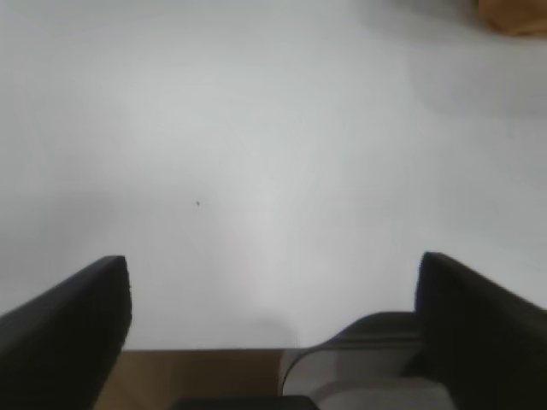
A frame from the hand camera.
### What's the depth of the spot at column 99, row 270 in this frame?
10.6 centimetres or so.

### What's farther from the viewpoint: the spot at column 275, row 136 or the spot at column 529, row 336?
That would be the spot at column 275, row 136.

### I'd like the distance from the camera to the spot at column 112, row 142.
Estimated at 29.8 centimetres.

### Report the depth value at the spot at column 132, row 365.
27.5 centimetres or so.

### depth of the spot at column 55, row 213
Roughly 28.8 centimetres from the viewpoint.

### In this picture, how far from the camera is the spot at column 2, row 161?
About 29.1 centimetres.

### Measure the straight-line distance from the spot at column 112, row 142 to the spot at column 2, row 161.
7.1 centimetres

